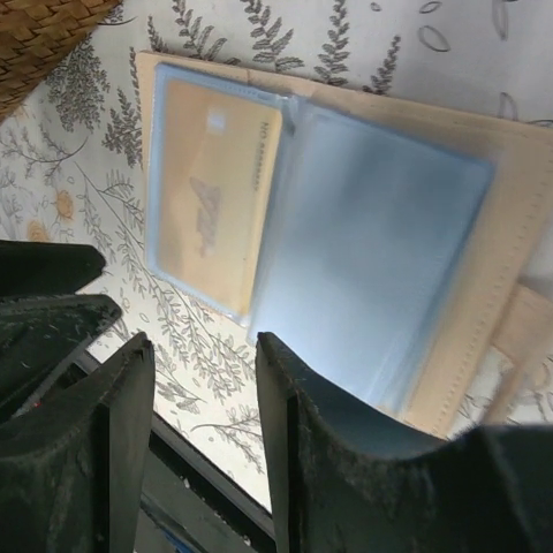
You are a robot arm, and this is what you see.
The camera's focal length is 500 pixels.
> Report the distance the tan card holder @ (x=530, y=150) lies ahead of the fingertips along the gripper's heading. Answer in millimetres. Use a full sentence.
The fingertips would come level with the tan card holder @ (x=530, y=150) after a forward move of 25 millimetres.
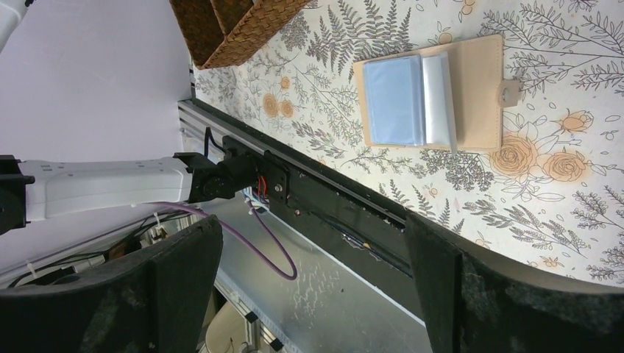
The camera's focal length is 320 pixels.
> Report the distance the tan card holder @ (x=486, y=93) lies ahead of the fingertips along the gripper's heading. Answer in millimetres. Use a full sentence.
The fingertips would come level with the tan card holder @ (x=486, y=93) after a forward move of 162 millimetres.
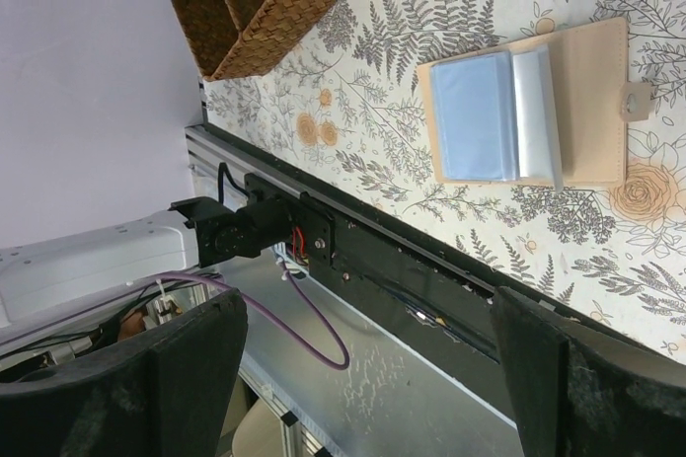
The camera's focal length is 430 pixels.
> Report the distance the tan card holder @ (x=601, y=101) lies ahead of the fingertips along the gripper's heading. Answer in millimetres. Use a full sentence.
The fingertips would come level with the tan card holder @ (x=601, y=101) after a forward move of 162 millimetres.
